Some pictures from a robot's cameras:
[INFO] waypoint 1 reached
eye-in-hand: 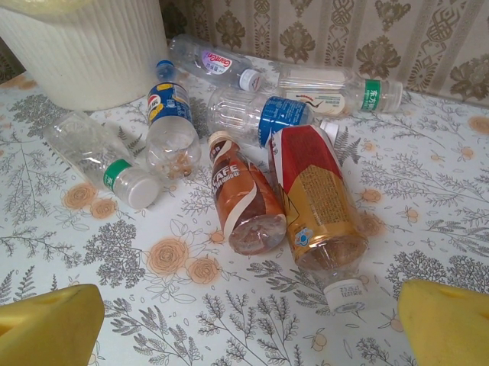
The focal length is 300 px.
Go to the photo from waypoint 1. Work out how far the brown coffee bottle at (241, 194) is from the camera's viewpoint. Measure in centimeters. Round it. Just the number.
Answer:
27
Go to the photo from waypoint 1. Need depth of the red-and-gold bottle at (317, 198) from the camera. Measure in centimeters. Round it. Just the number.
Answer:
26
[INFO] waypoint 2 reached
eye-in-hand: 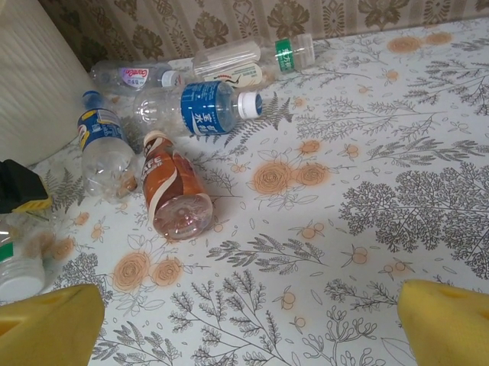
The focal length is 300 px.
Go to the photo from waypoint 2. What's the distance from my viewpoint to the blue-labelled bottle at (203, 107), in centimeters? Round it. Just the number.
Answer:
34
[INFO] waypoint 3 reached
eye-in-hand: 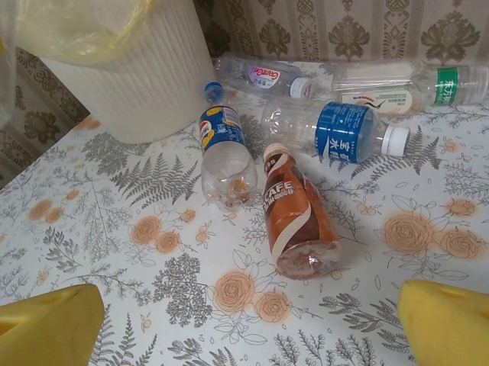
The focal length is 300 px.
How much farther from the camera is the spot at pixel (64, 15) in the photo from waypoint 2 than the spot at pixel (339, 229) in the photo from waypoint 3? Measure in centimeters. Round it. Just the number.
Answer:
28
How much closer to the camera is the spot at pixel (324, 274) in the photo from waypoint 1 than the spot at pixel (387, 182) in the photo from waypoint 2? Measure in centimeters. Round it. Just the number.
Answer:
4
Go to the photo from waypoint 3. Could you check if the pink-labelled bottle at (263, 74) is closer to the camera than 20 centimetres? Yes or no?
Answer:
No
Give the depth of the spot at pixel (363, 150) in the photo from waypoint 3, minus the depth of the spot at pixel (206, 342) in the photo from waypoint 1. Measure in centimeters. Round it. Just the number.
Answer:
6
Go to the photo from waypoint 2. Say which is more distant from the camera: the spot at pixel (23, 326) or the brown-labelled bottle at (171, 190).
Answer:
brown-labelled bottle at (171, 190)
